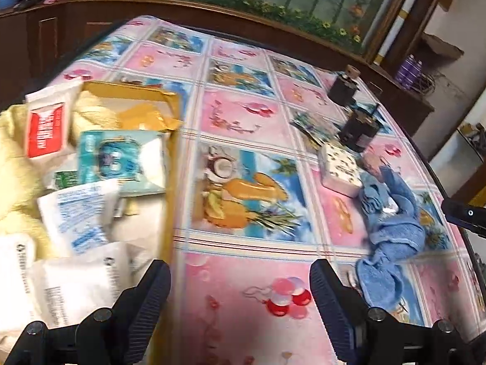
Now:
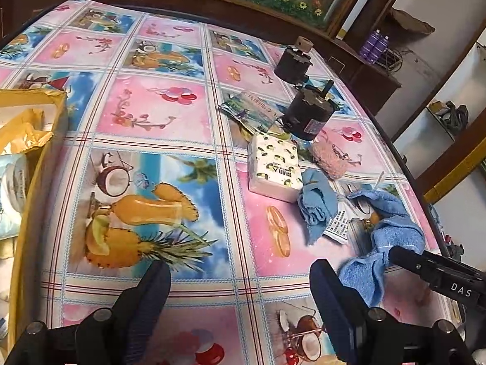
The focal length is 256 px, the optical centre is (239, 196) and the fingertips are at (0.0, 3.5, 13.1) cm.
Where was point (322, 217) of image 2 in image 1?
[379, 206]
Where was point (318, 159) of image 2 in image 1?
[369, 166]
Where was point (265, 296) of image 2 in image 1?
[338, 259]
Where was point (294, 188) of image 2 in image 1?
[356, 185]
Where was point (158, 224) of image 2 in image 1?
[260, 201]
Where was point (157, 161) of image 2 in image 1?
[252, 156]
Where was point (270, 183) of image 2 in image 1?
[339, 179]
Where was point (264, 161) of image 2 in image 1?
[334, 163]
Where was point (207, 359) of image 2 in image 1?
[299, 300]
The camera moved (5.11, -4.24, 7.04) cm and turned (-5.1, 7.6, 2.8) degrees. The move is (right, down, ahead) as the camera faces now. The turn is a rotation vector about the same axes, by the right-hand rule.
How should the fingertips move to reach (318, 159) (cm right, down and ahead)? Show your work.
In image 1: (369, 166)
Lens distortion: too large to triangulate
Depth by eye ≈ 31.2 cm
Right of the camera ≈ 10.1 cm
Down from the camera ≈ -4.8 cm
Offset = (right, down, depth) - fingertips = (10.1, -4.8, 31.2) - (0.0, 3.5, 13.1) = (10.1, -8.3, 18.1) cm
Would closing now pinch that exact spot? no
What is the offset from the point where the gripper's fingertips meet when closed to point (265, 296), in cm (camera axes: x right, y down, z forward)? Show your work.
In image 1: (338, 259)
Lens distortion: small
Corrected for the turn = (338, 259) rotated by (5.1, -7.6, -2.8) degrees = (302, 229)
Parallax in y = 229 - 296 = -67 px
Pixels from centre = 229 - 196 = 33 px
Depth = (focal length × move down - pixels from centre × move ahead) / parallax = (256 × (-4.24) - 33 × 7.04) / (-67) = (-1085.44 - 232.32) / (-67) = -1317.76 / (-67) = 19.7 cm
Right of the camera ≈ 2.1 cm
Down from the camera ≈ 8.2 cm
Offset = (right, down, depth) - fingertips = (2.1, 8.2, 19.7) - (0.0, 3.5, 13.1) = (2.1, 4.7, 6.6) cm
Would closing now pinch that exact spot? no
